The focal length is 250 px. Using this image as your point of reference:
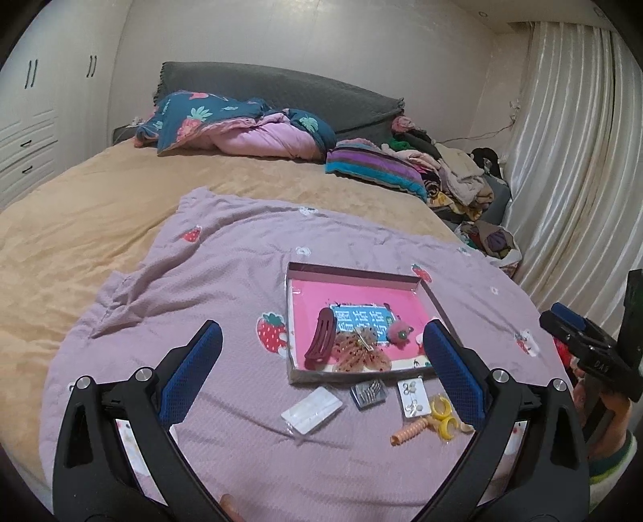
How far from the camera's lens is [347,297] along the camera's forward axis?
0.467 metres

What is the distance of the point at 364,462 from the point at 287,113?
1.501 m

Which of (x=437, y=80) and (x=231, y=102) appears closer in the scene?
(x=231, y=102)

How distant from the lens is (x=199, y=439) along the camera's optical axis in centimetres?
19.2

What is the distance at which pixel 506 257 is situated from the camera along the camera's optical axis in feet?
4.548

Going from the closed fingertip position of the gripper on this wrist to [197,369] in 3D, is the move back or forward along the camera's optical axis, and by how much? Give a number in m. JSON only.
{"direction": "back", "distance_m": 0.050}

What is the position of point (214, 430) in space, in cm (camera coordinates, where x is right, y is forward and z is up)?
(-11.9, 20.7, -19.6)

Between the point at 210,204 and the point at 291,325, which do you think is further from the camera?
the point at 210,204

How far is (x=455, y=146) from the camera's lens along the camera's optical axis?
6.768 ft

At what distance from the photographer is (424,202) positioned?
4.440ft

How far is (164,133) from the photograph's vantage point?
966 mm

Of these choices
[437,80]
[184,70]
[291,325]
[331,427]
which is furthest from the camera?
[437,80]

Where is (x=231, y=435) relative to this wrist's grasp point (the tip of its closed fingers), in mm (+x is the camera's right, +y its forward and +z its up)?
(-100, 78, -166)

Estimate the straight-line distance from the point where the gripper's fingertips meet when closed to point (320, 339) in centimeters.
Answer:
23.8

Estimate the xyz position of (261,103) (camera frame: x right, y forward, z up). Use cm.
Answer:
(-34.1, 120.6, 87.9)

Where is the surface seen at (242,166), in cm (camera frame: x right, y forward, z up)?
(-35.6, 103.5, 40.9)

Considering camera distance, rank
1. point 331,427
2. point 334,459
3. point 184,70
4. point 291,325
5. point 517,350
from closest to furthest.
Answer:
point 334,459 < point 331,427 < point 291,325 < point 517,350 < point 184,70

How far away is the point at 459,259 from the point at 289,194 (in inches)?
25.04

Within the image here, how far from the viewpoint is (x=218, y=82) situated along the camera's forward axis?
152.7 cm

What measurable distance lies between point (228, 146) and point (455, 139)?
2208 millimetres

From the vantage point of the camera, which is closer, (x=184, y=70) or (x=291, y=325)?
(x=291, y=325)

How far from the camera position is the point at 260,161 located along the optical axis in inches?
45.67

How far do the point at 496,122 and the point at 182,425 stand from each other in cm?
276.0

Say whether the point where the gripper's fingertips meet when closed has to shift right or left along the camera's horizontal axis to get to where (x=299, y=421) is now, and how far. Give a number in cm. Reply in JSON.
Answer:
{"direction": "left", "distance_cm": 2.5}

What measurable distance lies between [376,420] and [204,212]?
1.849 ft

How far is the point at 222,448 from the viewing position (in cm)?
19.3

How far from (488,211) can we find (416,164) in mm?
766
